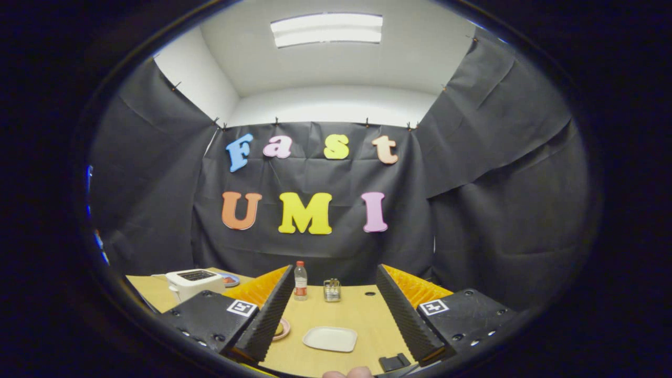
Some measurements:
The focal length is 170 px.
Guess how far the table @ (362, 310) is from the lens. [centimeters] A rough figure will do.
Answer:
52 centimeters
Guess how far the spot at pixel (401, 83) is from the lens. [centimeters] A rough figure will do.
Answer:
191 centimeters
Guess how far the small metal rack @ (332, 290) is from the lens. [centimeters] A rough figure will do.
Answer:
64 centimeters
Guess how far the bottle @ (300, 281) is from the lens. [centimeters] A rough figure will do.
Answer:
63 centimeters
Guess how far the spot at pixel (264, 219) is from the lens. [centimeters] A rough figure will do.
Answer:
107 centimeters
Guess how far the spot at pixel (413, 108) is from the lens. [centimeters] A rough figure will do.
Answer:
185 centimeters
